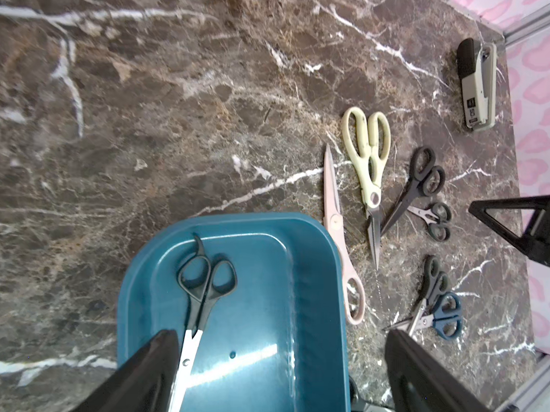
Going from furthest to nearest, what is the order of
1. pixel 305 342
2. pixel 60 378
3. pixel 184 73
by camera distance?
pixel 305 342 → pixel 184 73 → pixel 60 378

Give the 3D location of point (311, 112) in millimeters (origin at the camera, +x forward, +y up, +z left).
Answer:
(289, 105, -44)

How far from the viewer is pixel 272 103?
266 mm

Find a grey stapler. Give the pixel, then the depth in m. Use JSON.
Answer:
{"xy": [478, 86], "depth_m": 0.420}

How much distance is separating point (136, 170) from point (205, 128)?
70mm

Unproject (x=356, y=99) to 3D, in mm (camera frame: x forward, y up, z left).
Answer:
(323, 134, -110)

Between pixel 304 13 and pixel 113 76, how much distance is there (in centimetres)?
22.3

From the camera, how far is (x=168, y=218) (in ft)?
0.705

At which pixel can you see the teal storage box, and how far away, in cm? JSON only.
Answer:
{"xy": [316, 258], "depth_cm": 22.5}

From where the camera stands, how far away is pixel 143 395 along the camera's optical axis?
72mm

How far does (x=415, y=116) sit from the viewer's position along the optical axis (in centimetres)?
37.7

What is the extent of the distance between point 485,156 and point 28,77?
66.1 centimetres

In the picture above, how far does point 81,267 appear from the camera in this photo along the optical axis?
0.187 m

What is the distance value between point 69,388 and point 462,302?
1.710 feet

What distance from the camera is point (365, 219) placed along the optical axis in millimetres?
319

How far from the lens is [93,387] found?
18.6 centimetres

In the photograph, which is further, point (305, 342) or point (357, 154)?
point (357, 154)

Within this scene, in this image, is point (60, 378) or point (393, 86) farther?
point (393, 86)

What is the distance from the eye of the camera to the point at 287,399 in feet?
0.809
